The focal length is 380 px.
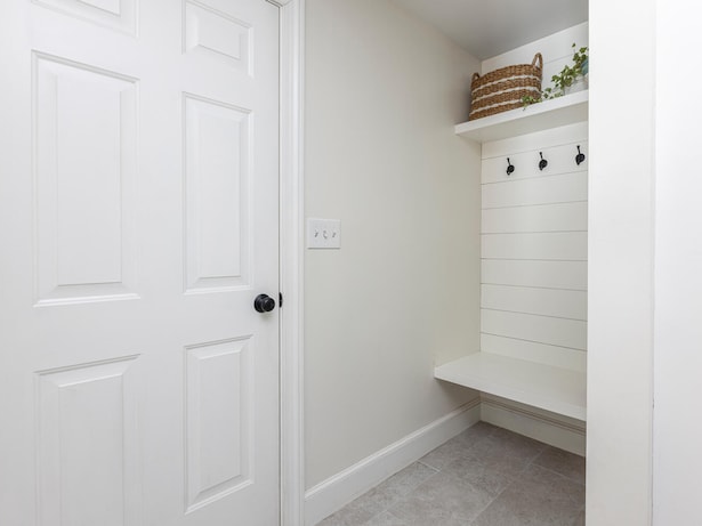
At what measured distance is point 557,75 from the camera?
2.10m

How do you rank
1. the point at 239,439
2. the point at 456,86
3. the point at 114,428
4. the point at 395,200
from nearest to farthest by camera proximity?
the point at 114,428 < the point at 239,439 < the point at 395,200 < the point at 456,86

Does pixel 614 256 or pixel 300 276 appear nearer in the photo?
pixel 614 256

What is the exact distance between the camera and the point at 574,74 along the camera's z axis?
191 cm

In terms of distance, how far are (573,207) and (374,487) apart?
178 cm

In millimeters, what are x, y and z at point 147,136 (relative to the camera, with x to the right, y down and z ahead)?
(-599, -373, 1126)

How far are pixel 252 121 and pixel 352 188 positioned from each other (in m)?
0.51

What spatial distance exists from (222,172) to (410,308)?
3.80 ft

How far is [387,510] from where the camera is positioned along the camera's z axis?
5.37ft

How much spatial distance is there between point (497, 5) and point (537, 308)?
1.63m

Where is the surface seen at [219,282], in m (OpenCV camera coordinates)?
(-0.45, 0.07, 1.30)

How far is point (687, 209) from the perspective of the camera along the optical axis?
1.13m

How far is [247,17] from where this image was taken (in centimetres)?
134

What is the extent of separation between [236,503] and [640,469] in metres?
1.31

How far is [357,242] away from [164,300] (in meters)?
0.83

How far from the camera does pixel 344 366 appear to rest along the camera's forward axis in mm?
1678

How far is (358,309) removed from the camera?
5.68 feet

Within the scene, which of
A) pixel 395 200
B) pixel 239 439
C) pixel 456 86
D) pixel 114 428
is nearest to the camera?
pixel 114 428

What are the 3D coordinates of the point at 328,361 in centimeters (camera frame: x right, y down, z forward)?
(-10, 41, 161)

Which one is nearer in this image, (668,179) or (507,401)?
(668,179)

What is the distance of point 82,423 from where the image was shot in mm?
1041

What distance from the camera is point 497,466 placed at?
198cm

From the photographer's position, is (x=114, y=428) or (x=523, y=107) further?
(x=523, y=107)
